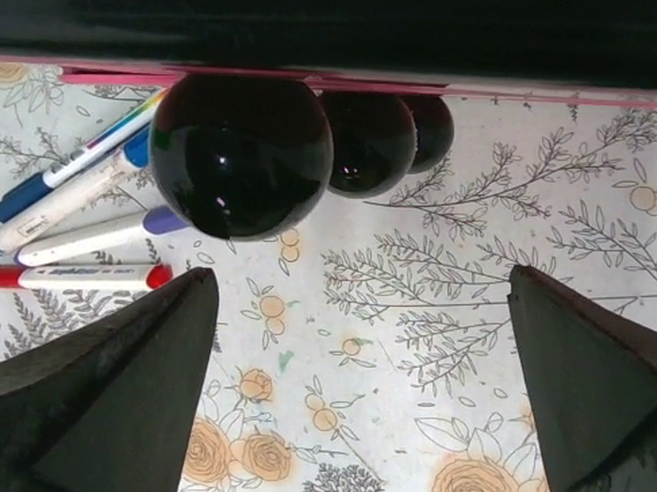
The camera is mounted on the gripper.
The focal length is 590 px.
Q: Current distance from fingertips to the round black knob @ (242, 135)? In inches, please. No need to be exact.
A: ~3 inches.
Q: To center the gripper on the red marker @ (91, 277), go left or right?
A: Left.
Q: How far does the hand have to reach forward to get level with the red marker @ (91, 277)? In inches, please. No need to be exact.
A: ~3 inches.
